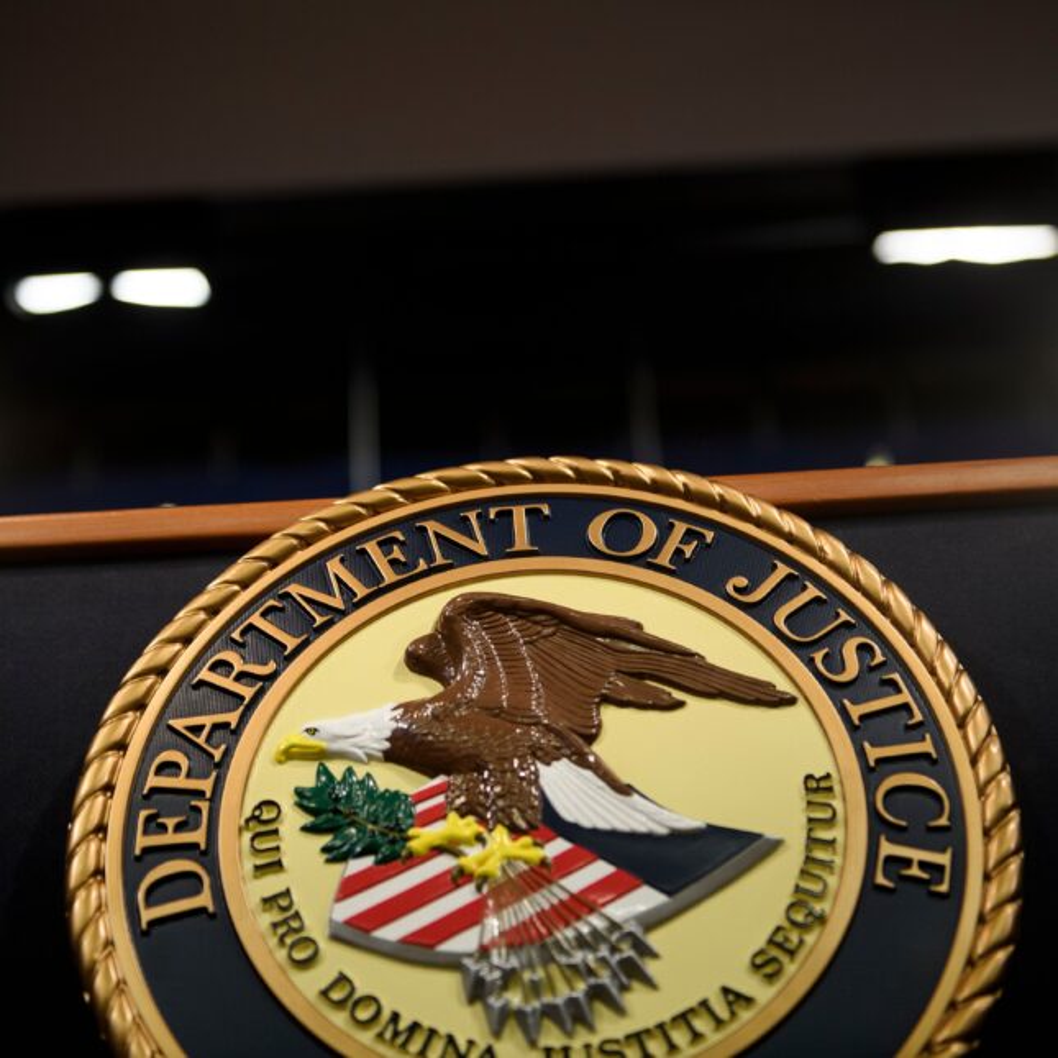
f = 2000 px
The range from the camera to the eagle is 100.0 cm.
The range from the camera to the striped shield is 93.9 cm.
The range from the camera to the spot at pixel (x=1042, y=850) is 97.6 cm.
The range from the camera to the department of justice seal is 96.6 cm.
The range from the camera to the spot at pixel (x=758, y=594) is 101.7 cm.
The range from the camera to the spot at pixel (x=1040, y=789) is 99.4 cm.
